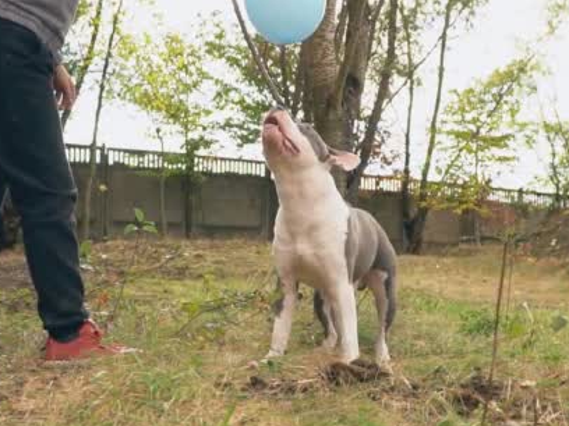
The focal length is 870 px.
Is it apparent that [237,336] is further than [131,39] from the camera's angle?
No

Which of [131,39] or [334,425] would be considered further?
[131,39]

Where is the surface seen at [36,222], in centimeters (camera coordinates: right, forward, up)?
(-84, 301, -3)

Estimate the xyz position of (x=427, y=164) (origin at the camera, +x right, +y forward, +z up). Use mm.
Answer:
(3170, 19113, 1068)

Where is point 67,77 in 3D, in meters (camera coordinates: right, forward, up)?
(-0.84, 3.44, 0.53)

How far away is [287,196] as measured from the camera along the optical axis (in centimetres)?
350

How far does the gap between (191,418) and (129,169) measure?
1601 centimetres

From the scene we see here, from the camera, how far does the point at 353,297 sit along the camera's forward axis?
143 inches

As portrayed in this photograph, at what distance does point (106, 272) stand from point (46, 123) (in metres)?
5.29

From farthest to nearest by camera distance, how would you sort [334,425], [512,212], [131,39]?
[512,212], [131,39], [334,425]

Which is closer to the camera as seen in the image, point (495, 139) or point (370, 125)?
point (370, 125)

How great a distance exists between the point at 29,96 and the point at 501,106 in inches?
674

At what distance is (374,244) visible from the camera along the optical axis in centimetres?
398

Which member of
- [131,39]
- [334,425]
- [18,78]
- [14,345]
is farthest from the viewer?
[131,39]

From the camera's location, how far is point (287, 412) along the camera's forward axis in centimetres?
239

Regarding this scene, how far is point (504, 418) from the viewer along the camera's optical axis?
2219 mm

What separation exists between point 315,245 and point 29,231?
3.65ft

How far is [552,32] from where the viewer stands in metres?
18.5

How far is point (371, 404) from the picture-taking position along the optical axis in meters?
2.46

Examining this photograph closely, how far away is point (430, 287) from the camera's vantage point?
9.32 metres

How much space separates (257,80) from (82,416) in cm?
1682

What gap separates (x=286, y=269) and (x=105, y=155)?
14.4 meters

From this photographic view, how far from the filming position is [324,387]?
269 centimetres
